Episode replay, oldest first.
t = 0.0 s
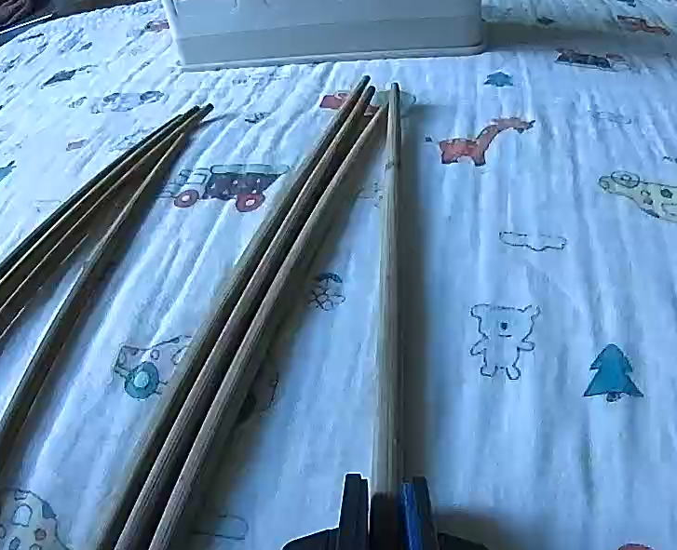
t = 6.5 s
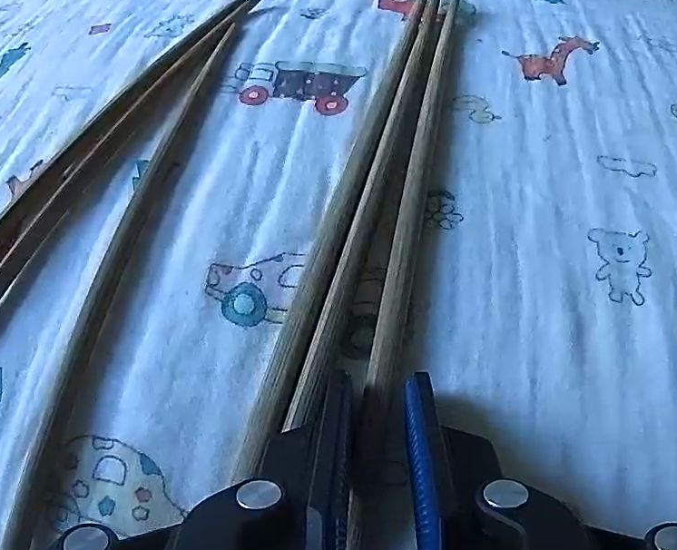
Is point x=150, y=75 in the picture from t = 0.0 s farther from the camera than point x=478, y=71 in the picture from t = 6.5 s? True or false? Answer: true
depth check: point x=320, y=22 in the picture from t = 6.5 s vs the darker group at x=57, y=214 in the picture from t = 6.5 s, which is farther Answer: point x=320, y=22 in the picture from t = 6.5 s
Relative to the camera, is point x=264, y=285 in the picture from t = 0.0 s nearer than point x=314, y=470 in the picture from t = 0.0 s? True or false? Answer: false
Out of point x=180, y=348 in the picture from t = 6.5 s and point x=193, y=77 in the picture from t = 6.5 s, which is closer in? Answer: point x=180, y=348 in the picture from t = 6.5 s
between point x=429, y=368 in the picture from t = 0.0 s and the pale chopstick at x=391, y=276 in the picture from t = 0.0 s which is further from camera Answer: pale chopstick at x=391, y=276 in the picture from t = 0.0 s
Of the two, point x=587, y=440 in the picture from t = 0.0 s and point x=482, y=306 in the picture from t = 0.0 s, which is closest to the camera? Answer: point x=587, y=440 in the picture from t = 0.0 s
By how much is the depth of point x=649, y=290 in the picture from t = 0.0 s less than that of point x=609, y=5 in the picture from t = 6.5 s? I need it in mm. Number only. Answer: 80
